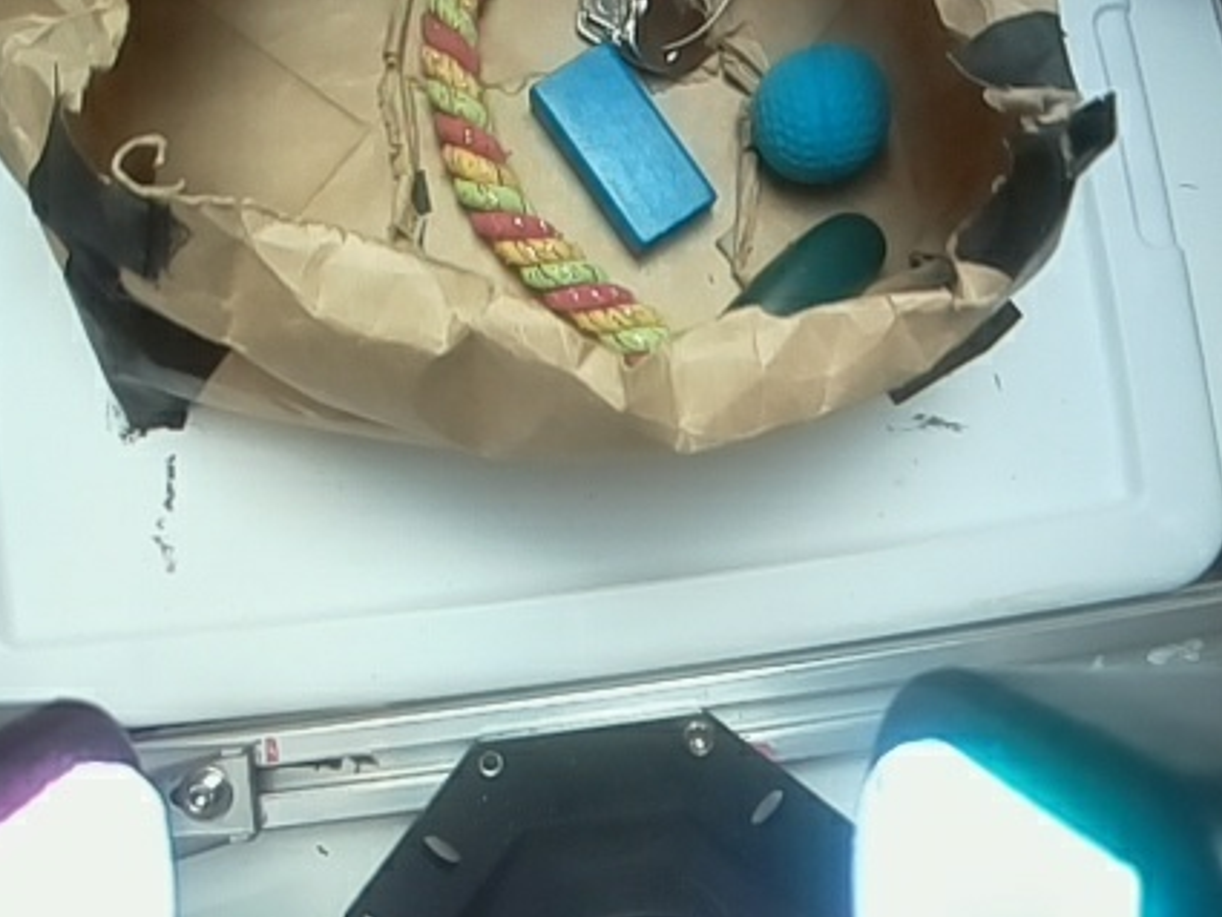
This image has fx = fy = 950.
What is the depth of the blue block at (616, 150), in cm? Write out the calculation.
Real size ≈ 3.2 cm
Edges: (578, 177), (663, 119)
Size in pixels = √((663 − 578)² + (177 − 119)²) = 103 px
Distance from the camera = focal length × real size ÷ size in pixels = 950 × 3.2 ÷ 103 = 29.5 cm
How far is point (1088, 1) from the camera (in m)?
0.312
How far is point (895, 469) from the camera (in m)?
0.301
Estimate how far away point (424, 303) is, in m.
0.195
